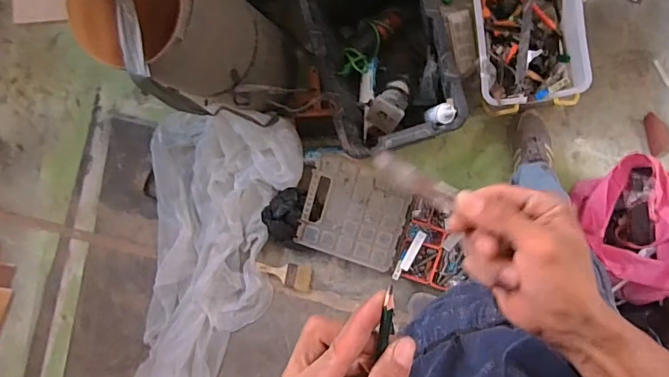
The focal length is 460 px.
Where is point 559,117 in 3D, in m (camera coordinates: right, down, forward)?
(0.616, -0.194, 1.190)

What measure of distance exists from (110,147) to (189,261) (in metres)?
0.436

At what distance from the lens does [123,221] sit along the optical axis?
1.565 m

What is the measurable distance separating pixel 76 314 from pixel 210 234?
20.80 inches

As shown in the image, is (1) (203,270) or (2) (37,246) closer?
(1) (203,270)

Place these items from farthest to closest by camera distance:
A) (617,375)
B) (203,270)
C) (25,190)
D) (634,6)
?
(25,190)
(203,270)
(634,6)
(617,375)

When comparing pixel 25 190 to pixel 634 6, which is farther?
pixel 25 190

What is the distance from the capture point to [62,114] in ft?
5.227

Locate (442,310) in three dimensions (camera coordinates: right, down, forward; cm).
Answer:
(12.3, 13.9, 49.9)

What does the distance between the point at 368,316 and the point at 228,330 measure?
1280 millimetres

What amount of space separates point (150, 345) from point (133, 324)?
9.4 centimetres

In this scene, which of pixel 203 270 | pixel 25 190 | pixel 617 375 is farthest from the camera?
pixel 25 190

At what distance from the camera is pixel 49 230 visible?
5.306 ft

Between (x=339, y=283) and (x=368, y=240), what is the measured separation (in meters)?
0.170

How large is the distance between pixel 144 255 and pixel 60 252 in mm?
284

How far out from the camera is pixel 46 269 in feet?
5.260

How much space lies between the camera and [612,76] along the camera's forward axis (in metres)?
1.155

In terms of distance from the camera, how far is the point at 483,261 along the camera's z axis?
30.5cm

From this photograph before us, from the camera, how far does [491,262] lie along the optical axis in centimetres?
30.2

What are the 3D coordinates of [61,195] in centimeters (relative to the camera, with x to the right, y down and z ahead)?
(-87.1, 2.8, 160.1)

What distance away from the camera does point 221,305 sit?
4.747 ft

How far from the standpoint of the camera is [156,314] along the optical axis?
1.487 meters

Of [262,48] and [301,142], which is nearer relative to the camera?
[262,48]
